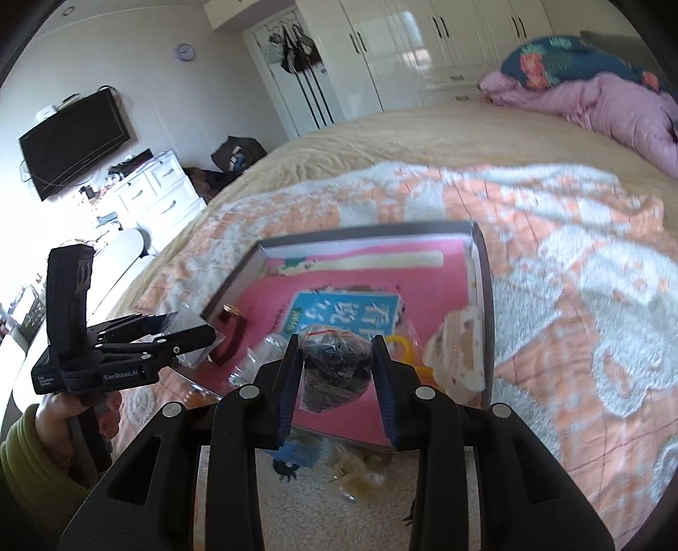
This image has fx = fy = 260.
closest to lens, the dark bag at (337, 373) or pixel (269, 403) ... Pixel (269, 403).
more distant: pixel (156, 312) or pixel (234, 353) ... Pixel (156, 312).
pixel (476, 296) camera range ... 22.2 centimetres.
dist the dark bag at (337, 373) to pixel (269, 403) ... 3.9 centimetres.
